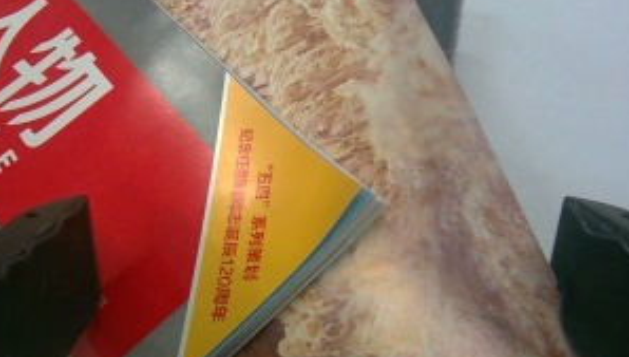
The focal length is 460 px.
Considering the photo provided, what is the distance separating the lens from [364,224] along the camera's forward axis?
0.09 m

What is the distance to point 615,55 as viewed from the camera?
15.0cm

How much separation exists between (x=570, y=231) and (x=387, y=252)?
0.101 ft

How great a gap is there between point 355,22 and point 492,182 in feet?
0.16

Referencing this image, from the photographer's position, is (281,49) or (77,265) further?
(281,49)

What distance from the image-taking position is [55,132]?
0.368 feet

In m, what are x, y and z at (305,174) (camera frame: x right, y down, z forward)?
(-0.002, -0.001, 0.090)

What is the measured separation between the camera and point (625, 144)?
13.7 centimetres

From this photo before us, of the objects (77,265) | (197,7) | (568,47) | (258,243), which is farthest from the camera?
(568,47)

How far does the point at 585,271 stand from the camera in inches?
3.07

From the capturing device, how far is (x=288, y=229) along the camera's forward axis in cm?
8.6

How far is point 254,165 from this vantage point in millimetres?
91

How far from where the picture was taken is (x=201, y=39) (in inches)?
4.38

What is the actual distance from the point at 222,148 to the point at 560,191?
0.313 feet

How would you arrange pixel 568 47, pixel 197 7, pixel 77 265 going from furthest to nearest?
pixel 568 47 > pixel 197 7 > pixel 77 265

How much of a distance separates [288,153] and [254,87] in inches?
0.80

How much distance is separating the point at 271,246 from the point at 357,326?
24mm

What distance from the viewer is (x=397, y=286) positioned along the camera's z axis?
84 mm

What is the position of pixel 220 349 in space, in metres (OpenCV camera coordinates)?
(-0.018, 0.033, 0.086)

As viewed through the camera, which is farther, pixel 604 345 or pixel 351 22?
pixel 351 22

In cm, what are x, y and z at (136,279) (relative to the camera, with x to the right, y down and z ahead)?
(-3.4, 1.9, 8.4)

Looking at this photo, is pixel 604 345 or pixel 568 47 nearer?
pixel 604 345
